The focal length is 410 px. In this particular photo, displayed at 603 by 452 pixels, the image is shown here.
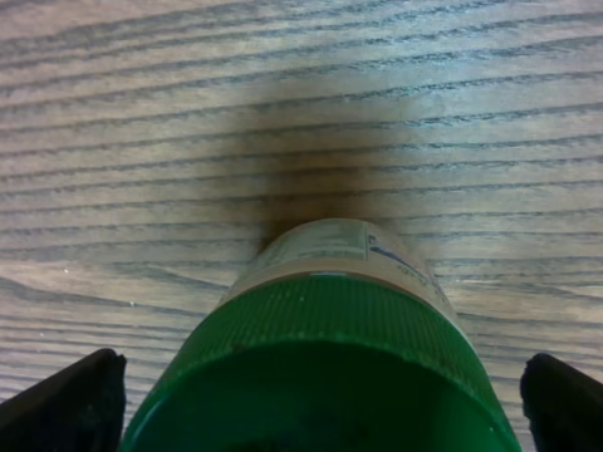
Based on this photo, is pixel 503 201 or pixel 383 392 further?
pixel 503 201

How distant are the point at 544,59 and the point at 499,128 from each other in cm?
2.4

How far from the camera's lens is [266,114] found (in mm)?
132

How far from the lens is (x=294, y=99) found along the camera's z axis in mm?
130

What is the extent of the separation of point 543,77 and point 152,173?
12.9cm

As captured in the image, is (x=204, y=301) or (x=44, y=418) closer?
(x=44, y=418)

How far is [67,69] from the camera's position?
138 millimetres

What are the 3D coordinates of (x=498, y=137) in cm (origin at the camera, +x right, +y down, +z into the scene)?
(6.2, -2.8, 12.4)

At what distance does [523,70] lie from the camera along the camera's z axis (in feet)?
0.391

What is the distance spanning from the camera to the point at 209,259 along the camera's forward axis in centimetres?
14.5

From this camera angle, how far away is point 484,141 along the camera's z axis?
0.409 feet

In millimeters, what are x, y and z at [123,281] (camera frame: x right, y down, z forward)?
(-63, 20, 151)

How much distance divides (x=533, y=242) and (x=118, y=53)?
0.487ft

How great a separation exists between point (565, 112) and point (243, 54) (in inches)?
4.04

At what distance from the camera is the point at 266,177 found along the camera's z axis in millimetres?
136

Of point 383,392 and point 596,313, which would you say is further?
point 596,313

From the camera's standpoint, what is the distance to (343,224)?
0.407 feet

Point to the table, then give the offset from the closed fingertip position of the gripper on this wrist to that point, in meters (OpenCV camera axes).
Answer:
(539, 138), offset (0.068, -0.062, 0.028)
